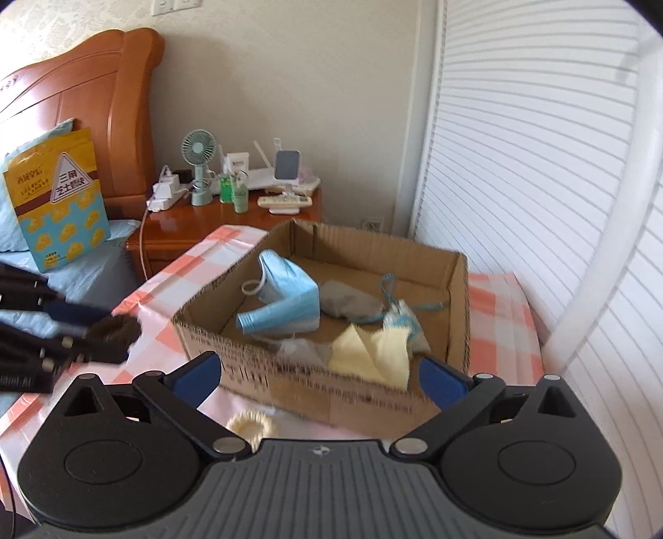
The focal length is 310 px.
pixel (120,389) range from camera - 0.08 meters
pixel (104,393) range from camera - 0.07 meters
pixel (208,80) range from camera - 0.78 meters
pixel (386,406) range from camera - 0.21 meters
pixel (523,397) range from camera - 0.07 meters
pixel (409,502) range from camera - 0.04 meters
